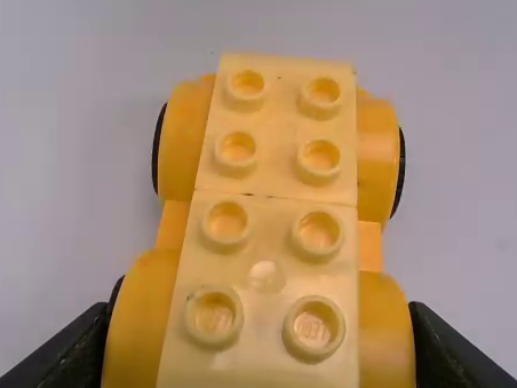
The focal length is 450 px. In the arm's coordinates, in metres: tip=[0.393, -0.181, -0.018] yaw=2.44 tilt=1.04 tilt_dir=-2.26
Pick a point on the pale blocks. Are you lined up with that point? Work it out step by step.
Pale blocks: pixel (264, 276)
Going straight down, the gripper lands at: (252, 330)
Error right in the image ~ 0.002 m
Error up in the image ~ 0.003 m
Image right, in the arm's axes = (cos(yaw), sin(yaw)) = (cos(2.44), sin(2.44)) = (-0.764, 0.645)
Image up, in the arm's axes = (-sin(yaw), cos(yaw)) = (-0.645, -0.764)
Move = error right * image right + error up * image up = 0.002 * (-0.764, 0.645) + 0.003 * (-0.645, -0.764) = (-0.003, -0.001) m
Target = tip + move = (0.393, -0.181) + (-0.003, -0.001) = (0.390, -0.182) m
Distance to move = sqrt((-0.003)**2 + (-0.001)**2) = 0.003 m
Lined up (within 0.02 m)? 0.003 < 0.02, so yes
